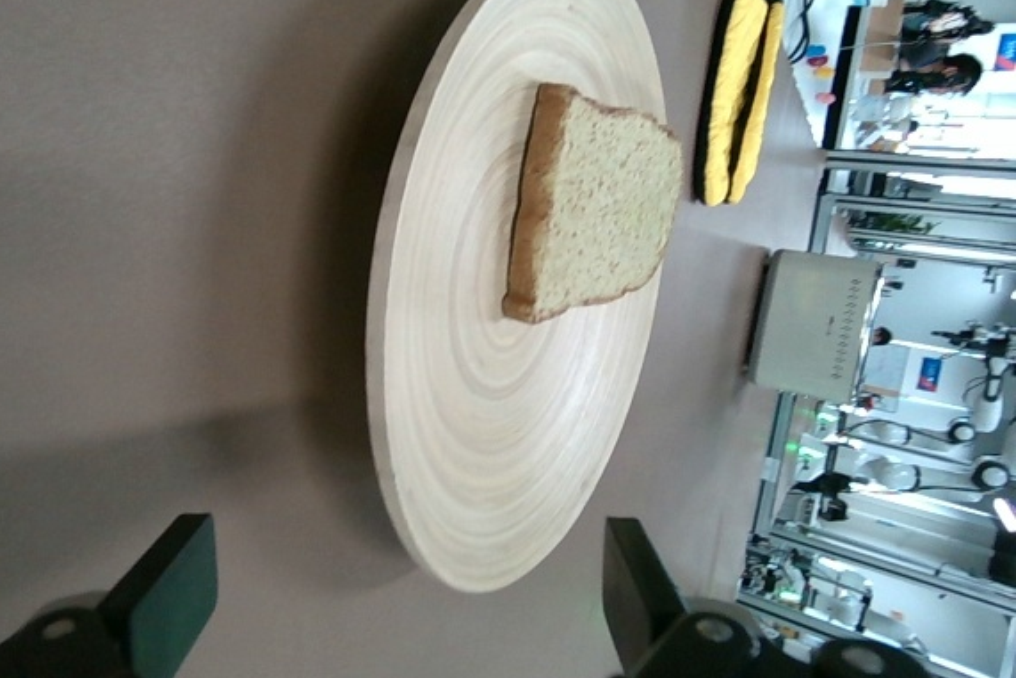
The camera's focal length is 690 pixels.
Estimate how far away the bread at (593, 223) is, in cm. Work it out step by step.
True size ≈ 10.8 cm
Edge pixels: (580, 305), (613, 109)
Apparent size = √((613 - 580)² + (305 - 109)²) = 199 px
Depth = focal length · true size / apparent size = 690 · 10.8 / 199 = 37.4 cm
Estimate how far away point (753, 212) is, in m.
1.029
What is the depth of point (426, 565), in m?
0.269
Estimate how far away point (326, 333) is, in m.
0.267
